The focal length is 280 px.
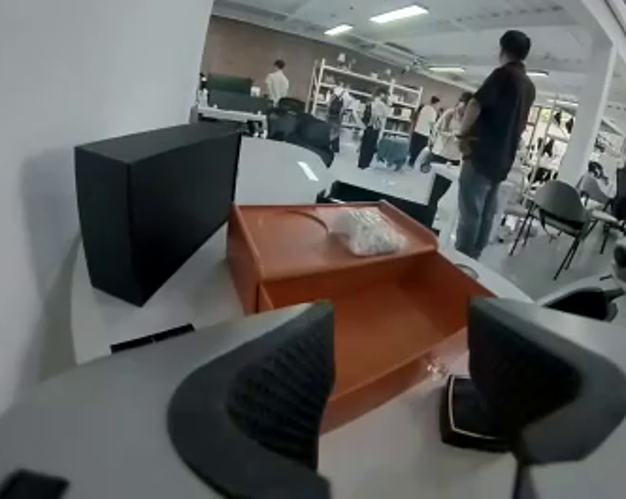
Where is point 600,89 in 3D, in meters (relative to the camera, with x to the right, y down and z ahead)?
(2.921, -1.502, 1.634)

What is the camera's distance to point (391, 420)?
0.23 meters

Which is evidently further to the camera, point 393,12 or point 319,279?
point 393,12

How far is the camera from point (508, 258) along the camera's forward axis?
221.6 centimetres

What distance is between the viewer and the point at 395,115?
4.17 metres

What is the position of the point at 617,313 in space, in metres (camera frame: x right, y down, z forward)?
(0.204, 0.064, 0.135)

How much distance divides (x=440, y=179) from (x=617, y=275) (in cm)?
294.0

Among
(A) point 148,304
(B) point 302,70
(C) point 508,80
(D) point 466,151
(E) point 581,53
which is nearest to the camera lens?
(A) point 148,304

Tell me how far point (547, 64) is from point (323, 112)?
3.84 m

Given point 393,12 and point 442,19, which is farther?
point 442,19

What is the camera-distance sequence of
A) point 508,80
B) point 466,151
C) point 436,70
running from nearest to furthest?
point 508,80 < point 466,151 < point 436,70

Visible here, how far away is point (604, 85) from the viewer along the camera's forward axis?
62.43 inches

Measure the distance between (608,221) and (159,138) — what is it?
12.113 feet

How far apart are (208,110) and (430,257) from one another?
3.89 m

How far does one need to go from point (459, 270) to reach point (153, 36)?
0.81 m

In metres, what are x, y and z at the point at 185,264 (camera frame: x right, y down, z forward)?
(-0.159, 0.023, 0.372)

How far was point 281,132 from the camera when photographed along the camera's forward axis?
9.470ft

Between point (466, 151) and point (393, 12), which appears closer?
point (466, 151)

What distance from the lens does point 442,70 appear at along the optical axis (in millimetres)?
3819

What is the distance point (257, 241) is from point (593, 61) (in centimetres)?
369.9

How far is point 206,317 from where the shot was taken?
0.31 meters

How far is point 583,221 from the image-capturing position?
4.819 feet

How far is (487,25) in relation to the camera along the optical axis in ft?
7.81
